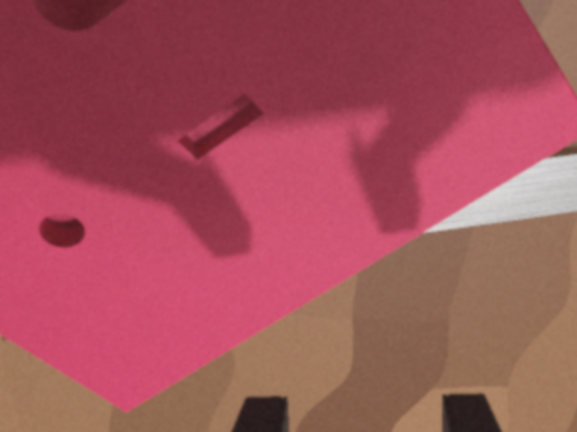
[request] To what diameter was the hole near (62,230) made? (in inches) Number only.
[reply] 0.3
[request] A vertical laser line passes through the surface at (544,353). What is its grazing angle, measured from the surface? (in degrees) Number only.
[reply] 90
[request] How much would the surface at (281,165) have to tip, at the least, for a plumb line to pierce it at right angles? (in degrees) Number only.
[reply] 0
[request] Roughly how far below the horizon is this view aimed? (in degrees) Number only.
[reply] 51
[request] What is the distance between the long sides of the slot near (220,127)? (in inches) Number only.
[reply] 0.2
